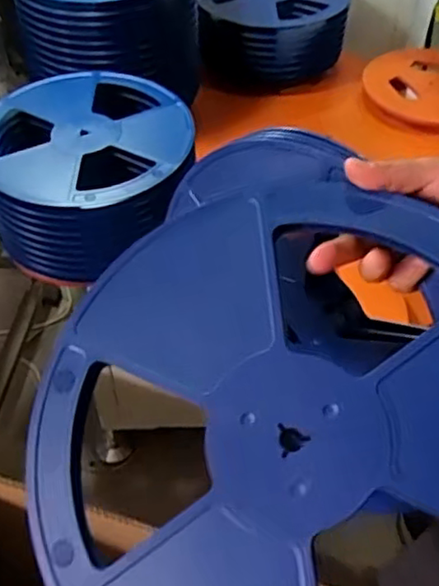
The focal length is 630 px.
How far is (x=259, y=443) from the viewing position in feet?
1.204

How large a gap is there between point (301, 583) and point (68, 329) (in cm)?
20.6

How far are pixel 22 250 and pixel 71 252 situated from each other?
0.075m

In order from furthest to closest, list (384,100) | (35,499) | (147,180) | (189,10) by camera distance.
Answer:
1. (384,100)
2. (189,10)
3. (147,180)
4. (35,499)

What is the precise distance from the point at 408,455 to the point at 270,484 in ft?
0.252

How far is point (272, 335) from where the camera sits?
389 mm

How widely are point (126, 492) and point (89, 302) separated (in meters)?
0.945

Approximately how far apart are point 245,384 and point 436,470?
0.113 metres

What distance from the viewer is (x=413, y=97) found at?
1.246m

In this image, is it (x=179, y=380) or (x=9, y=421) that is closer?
(x=179, y=380)

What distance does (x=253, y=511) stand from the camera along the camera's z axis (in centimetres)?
35.2

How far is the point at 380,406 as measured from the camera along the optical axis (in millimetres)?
360

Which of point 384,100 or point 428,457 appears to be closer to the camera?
point 428,457

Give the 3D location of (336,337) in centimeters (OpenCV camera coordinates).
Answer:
(9.1, 3.5, 50.2)

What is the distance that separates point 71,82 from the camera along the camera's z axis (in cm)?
98.4

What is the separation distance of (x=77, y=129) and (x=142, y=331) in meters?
0.589

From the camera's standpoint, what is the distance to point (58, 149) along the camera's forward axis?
88.2 centimetres

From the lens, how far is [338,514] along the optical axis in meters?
0.346

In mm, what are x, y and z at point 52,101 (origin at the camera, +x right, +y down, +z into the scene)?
(-253, -289, 946)

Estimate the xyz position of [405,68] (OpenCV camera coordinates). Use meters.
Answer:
(0.376, -0.454, 1.295)

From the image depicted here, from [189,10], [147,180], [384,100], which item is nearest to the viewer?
[147,180]

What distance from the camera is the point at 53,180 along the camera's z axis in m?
0.837
